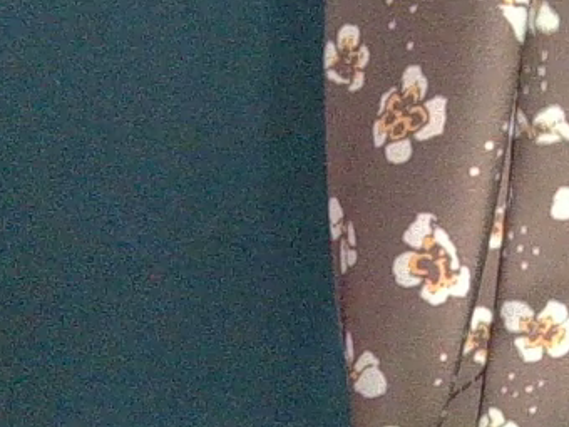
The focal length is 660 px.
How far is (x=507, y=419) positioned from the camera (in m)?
0.103

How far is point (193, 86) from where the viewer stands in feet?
0.445

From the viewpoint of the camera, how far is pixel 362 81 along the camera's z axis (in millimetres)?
92

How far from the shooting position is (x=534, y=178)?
96mm

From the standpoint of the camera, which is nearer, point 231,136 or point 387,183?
point 387,183

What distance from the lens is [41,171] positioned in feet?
0.494

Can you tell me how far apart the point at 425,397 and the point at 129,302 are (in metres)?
0.080

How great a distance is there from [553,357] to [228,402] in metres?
0.069

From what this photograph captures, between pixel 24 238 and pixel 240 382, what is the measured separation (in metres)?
0.059

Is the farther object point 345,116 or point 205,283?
point 205,283

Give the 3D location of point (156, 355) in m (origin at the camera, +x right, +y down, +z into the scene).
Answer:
(-0.027, 0.031, 0.145)

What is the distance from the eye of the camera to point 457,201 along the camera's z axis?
85mm

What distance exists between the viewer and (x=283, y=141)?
13.0 centimetres

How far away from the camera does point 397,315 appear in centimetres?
8.6

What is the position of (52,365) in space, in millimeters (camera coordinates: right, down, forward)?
(-52, 35, 155)

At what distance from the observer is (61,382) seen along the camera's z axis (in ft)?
0.508

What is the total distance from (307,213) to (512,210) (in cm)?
4.4

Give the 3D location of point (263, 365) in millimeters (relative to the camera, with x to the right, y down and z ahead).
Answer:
(-4, 31, 136)

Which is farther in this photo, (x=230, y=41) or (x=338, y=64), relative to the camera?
(x=230, y=41)

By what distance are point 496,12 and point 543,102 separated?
0.018 metres

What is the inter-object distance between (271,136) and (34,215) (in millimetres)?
59
